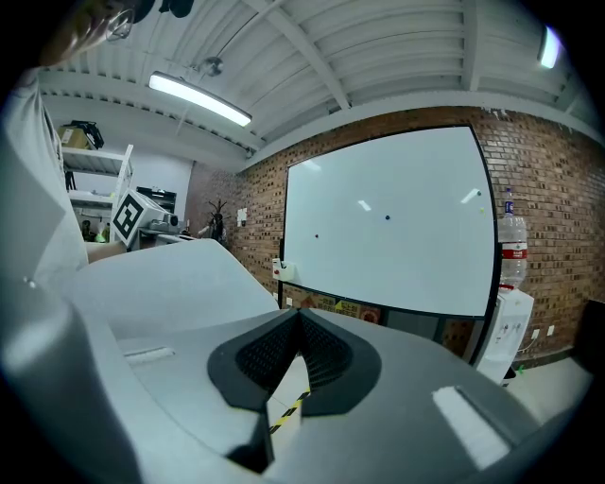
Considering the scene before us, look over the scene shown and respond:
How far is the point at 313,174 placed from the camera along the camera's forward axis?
2.868 feet

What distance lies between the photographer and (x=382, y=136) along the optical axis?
60.6 cm

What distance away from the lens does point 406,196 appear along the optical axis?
548 millimetres

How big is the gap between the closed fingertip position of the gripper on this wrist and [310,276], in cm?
77.2

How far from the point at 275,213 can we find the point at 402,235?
1.541 m

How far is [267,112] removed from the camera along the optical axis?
1560 mm

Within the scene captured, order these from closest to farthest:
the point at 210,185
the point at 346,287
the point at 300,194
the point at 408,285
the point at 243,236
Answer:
the point at 408,285 < the point at 346,287 < the point at 300,194 < the point at 243,236 < the point at 210,185

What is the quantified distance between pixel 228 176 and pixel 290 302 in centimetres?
290.6

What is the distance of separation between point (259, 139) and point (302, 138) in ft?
3.086

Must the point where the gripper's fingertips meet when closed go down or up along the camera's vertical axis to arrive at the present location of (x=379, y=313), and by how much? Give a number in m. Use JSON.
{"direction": "down", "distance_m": 0.391}

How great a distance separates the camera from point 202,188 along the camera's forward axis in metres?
3.796

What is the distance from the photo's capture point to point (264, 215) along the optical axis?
1.973 m

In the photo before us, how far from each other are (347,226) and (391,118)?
1336 mm

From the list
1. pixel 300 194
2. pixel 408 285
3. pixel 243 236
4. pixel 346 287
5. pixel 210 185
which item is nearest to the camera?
pixel 408 285

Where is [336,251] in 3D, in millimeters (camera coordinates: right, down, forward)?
(182, 63, 764)

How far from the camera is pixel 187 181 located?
4419 millimetres

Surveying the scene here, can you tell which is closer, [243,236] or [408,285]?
[408,285]

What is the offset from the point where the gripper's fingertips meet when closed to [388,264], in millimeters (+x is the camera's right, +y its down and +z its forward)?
(399, 57, 488)

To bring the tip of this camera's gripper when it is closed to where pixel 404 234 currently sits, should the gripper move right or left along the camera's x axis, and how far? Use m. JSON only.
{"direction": "right", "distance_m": 0.456}

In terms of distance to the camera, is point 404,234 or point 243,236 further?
point 243,236

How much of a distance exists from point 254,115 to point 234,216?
5.553 ft

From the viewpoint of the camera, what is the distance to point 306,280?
34.48 inches

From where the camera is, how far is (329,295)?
2.541 feet

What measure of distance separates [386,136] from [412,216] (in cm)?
45.4

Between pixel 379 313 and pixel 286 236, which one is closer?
pixel 379 313

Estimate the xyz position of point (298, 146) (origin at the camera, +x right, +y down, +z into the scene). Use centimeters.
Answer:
(-5.9, -124.1, 167.6)

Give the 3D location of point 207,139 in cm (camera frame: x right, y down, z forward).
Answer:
(-157.1, -166.8, 180.3)
